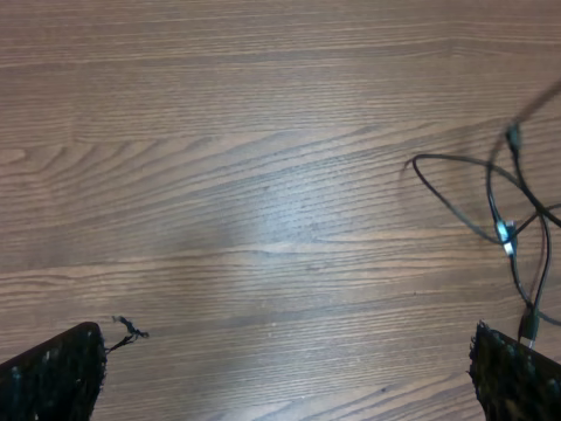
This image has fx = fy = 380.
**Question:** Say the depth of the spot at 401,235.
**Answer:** Approximately 42.0 centimetres.

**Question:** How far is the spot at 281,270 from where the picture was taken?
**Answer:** 40.4 centimetres.

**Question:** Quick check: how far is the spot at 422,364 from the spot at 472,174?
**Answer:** About 22.3 centimetres, straight-line.

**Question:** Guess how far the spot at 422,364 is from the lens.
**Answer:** About 40.7 centimetres from the camera.

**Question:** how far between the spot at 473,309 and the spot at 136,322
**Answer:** My estimate is 36.5 centimetres.

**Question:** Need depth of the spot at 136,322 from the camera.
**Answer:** It's about 38.6 centimetres away.

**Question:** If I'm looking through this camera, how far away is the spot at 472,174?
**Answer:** Looks like 43.6 centimetres.

